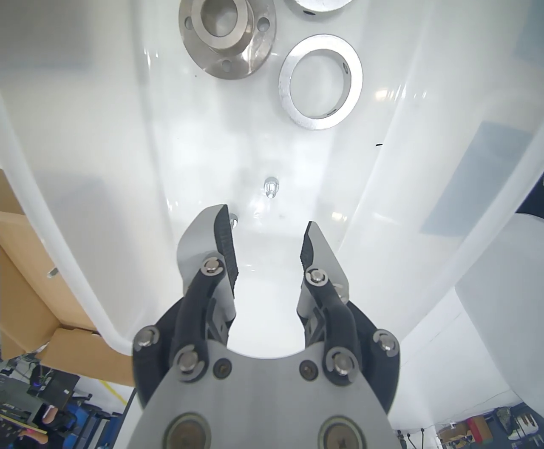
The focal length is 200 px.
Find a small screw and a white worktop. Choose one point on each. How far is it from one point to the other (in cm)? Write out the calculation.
Small screw: pixel (270, 188), depth ≈ 17.4 cm
White worktop: pixel (127, 149), depth ≈ 16.2 cm
Offset across the image ≈ 12.2 cm
Depth offset = 17.4 − 16.2 = 1.2 cm
Total distance = √(offset across the image² + depth offset²) = √(12.2² + 1.2²) = 12.3 cm
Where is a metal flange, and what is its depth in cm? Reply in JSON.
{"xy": [227, 36], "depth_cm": 10.2}
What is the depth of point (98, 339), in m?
0.33
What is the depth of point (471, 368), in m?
1.91
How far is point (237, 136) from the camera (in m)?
0.15
